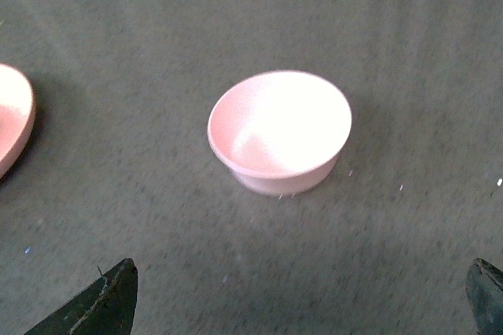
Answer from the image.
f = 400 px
How far forward of the tool tip is the bowl at (279, 128), along the tool axis? A rough figure will do. Use a full sentence.
Answer:
In the pointing direction, the distance still to close between the jaws and the bowl at (279, 128) is 11 inches.
Is the robot's tool lined up with the bowl at (279, 128), allowing 2 inches of error? Write 1 for yes and 0 for no.
Answer:
0
